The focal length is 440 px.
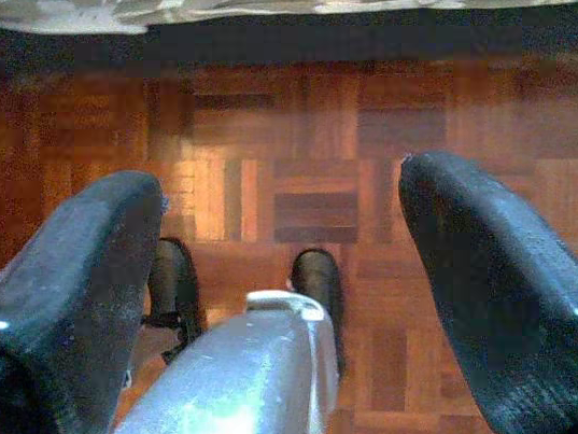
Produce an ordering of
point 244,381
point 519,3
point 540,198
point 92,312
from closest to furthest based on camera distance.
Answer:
1. point 92,312
2. point 244,381
3. point 519,3
4. point 540,198

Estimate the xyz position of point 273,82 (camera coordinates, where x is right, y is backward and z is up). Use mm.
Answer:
(-25, -667, 210)

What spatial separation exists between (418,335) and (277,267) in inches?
9.56

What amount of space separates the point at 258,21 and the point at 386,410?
1.951ft

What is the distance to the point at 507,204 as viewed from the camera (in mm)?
69

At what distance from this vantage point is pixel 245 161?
2.227 feet

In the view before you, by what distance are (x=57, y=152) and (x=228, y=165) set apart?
0.931 ft

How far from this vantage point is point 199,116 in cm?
67.8

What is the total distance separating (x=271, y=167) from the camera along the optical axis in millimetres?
679

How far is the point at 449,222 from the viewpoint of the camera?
0.079 meters

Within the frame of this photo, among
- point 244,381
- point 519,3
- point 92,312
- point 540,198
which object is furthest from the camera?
point 540,198

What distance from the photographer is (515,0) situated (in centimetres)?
45.5

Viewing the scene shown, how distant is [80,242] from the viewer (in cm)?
6.4

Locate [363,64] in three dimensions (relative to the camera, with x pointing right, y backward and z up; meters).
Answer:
(0.113, -0.660, 0.235)

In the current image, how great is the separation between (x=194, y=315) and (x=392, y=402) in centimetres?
33.9

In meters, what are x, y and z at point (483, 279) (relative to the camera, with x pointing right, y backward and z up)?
(0.031, -0.069, -0.010)

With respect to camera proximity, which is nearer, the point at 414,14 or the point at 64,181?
the point at 414,14

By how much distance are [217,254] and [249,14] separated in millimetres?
368

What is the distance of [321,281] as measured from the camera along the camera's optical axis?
0.642 meters

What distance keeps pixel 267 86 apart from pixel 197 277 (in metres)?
0.323

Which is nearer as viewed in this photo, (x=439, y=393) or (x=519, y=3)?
(x=519, y=3)

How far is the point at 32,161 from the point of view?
2.274ft

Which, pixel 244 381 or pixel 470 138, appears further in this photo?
pixel 470 138
